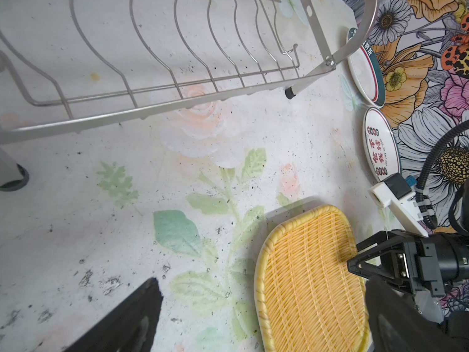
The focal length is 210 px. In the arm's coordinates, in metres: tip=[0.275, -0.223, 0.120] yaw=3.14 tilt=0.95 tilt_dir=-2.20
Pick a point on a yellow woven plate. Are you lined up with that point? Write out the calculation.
Yellow woven plate: pixel (310, 300)
Spot straight below the gripper: (179, 262)
Gap right in the picture ≈ 0.166 m
Gap up in the picture ≈ -0.057 m
Picture right, in the arm's axes = (cos(yaw), sin(yaw)) = (cos(3.14), sin(3.14)) = (-1.000, 0.002)
Picture up, in the arm's axes = (-sin(yaw), cos(yaw)) = (-0.002, -1.000)
Move = gap right × picture right + gap up × picture up = 0.166 × (-1.000, 0.002) + (-0.057) × (-0.002, -1.000) = (-0.166, 0.057) m
New position = tip + move = (0.275, -0.223) + (-0.166, 0.057) = (0.109, -0.166) m
Distance to move = √((-0.166)² + 0.057²) = 0.176 m
Lined up (within 0.02 m)? 0.176 ≥ 0.02, so no
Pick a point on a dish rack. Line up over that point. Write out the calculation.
Dish rack: pixel (256, 60)
Spot straight below the gripper: (179, 262)
Gap right in the picture ≈ 0.078 m
Gap up in the picture ≈ 0.235 m
Picture right, in the arm's axes = (cos(yaw), sin(yaw)) = (cos(3.14), sin(3.14)) = (-1.000, 0.002)
Picture up, in the arm's axes = (-sin(yaw), cos(yaw)) = (-0.002, -1.000)
Move = gap right × picture right + gap up × picture up = 0.078 × (-1.000, 0.002) + 0.235 × (-0.002, -1.000) = (-0.078, -0.235) m
New position = tip + move = (0.275, -0.223) + (-0.078, -0.235) = (0.197, -0.458) m
Distance to move = √((-0.078)² + (-0.235)²) = 0.248 m
Lined up already (within 0.02 m)? 0.248 ≥ 0.02, so no
